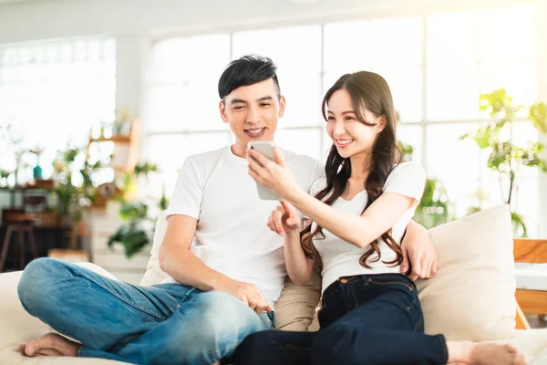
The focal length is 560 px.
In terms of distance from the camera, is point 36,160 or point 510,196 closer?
point 510,196

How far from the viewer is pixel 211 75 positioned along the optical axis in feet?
19.6

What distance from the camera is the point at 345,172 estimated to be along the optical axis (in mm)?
1830

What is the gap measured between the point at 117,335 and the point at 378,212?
0.78 meters

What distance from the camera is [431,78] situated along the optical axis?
17.0 ft

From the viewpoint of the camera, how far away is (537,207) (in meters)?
4.81

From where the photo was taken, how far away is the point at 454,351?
4.51 feet

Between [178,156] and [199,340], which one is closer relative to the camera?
[199,340]

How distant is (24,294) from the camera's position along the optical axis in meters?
1.50

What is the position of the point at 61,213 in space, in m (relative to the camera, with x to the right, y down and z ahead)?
(-2.37, 0.35, 6.29)

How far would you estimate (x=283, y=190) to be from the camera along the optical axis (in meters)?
1.46

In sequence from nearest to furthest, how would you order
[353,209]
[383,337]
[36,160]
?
[383,337] < [353,209] < [36,160]

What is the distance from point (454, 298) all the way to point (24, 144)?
6.43 m

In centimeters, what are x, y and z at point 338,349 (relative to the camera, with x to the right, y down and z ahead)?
(15, 38, 128)

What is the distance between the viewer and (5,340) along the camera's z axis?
160 centimetres

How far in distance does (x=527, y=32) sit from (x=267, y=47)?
2.42 metres

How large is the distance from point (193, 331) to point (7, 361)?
540 millimetres

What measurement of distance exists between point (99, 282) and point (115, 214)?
399cm

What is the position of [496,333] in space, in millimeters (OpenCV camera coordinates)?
(629, 426, 1588)

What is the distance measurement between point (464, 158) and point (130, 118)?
11.1 ft

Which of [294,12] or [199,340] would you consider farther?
[294,12]

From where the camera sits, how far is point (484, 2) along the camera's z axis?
4957mm

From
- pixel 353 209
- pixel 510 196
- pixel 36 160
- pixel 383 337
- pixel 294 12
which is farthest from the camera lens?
pixel 36 160
